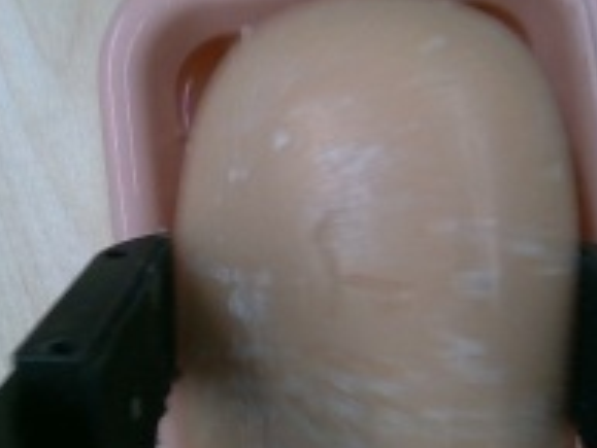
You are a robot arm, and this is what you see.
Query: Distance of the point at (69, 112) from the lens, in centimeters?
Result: 14.3 cm
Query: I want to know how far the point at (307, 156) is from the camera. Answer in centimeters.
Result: 7.5 cm
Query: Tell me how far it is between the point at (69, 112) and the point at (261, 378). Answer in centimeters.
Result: 9.0 cm
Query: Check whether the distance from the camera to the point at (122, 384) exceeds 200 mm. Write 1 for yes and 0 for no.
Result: 0
